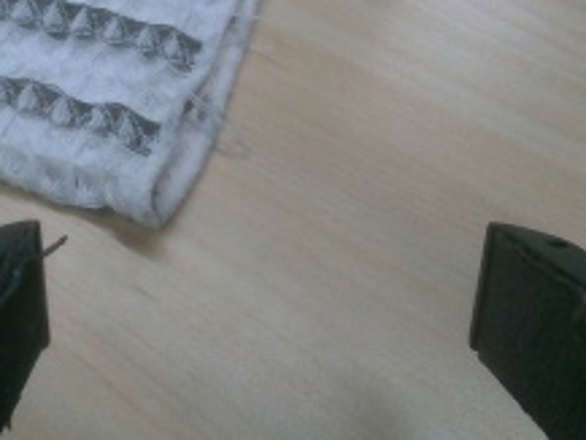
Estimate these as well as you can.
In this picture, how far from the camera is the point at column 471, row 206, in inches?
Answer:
6.3
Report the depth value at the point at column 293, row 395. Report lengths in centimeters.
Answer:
13.0
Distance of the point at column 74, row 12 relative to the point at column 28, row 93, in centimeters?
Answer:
3.6
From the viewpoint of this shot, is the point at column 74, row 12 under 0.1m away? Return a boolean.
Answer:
false
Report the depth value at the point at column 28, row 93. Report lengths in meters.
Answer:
0.155
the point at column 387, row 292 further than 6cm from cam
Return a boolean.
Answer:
true
